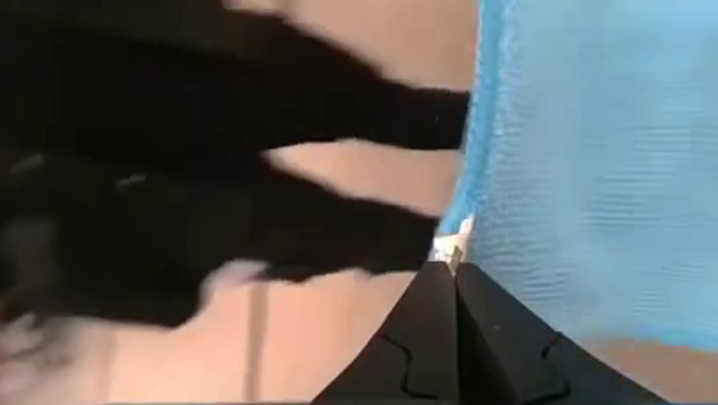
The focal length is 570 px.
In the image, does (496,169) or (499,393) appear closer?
(499,393)

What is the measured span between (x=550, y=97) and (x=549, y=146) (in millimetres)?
15

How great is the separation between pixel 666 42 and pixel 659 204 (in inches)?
2.07

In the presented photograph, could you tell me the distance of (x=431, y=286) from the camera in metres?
0.09

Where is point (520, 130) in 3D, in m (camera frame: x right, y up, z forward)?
(0.047, 0.021, 0.161)

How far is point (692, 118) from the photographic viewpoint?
0.17m

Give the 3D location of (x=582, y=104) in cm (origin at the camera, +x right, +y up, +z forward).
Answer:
(6.8, 3.0, 16.8)

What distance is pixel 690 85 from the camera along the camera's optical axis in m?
0.17

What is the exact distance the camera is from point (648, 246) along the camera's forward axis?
0.552 feet

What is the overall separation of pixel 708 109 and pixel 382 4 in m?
1.58

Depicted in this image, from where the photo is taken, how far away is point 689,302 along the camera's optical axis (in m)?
0.17

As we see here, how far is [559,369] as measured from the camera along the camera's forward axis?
6.5cm

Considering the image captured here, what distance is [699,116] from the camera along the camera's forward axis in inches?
6.74

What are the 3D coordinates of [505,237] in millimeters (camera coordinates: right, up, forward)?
(40, -10, 154)

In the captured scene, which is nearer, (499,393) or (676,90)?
(499,393)

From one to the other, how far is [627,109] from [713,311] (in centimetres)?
7.0

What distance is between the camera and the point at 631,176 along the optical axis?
168 mm

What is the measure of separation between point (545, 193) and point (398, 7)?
153.4 centimetres

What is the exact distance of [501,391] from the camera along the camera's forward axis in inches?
2.74

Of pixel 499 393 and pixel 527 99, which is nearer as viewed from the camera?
pixel 499 393

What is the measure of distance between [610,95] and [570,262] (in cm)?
5.5
